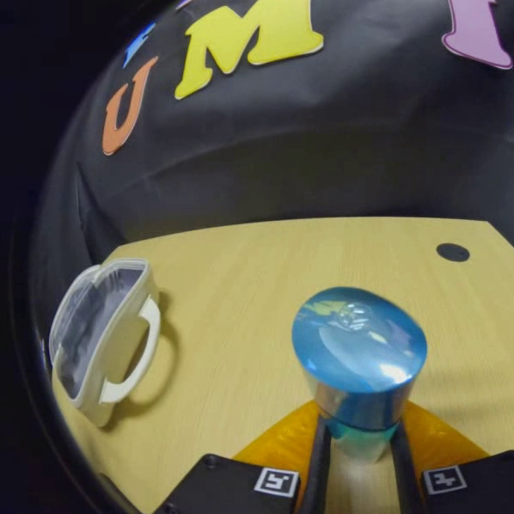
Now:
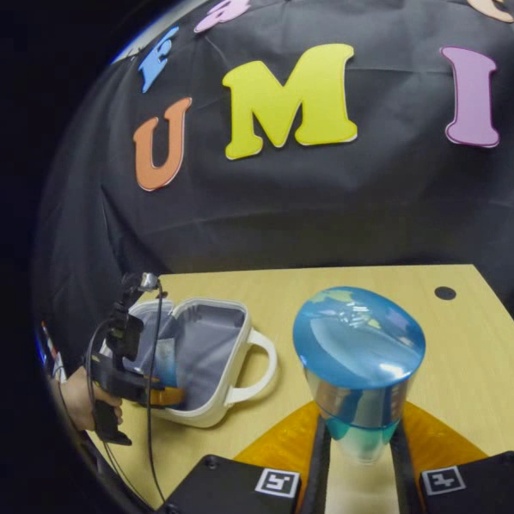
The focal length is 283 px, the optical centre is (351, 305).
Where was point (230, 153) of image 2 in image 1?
[179, 92]
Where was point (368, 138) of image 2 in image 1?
[338, 47]
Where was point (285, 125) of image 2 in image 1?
[238, 49]
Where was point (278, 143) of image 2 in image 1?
[229, 68]
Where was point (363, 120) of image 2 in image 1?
[332, 31]
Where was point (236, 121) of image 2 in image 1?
[190, 60]
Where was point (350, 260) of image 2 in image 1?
[322, 209]
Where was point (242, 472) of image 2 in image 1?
on the gripper
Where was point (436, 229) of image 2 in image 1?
[437, 167]
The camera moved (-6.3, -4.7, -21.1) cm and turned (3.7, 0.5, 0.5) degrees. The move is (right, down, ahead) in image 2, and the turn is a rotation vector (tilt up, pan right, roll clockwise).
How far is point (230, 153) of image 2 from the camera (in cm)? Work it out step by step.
In image 1: (179, 92)
Lens distortion: too large to triangulate
Estimated depth ≈ 57.3 cm
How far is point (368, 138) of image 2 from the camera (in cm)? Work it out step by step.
In image 1: (338, 47)
Lens distortion: too large to triangulate
Estimated depth ≈ 54.7 cm
